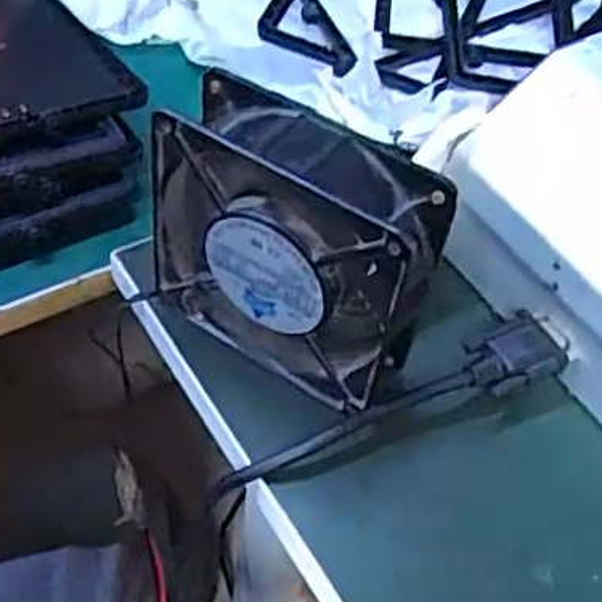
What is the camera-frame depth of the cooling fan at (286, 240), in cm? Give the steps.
Edge pixels: (152, 125), (440, 260)
True size parallel to the image plane ≈ 13.7 cm
Apparent size = √((440 − 152)² + (260 − 125)²) = 318 px
Focal length ≈ 910 px
Distance from the camera = focal length × true size / apparent size = 910 × 13.7 / 318 = 39.2 cm
